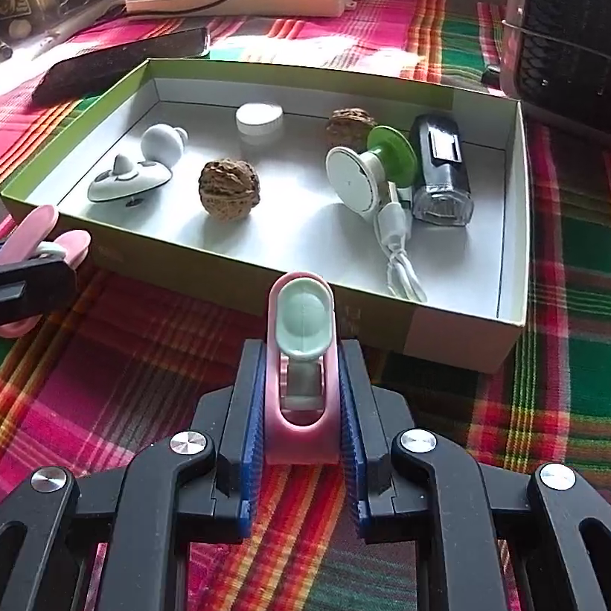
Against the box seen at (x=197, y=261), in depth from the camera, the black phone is farther.
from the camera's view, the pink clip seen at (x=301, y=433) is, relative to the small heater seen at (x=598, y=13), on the left.
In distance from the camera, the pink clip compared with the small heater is closer.
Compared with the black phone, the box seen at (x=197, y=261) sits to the right in the photo.
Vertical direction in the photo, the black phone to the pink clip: down.
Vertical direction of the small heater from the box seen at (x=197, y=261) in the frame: up
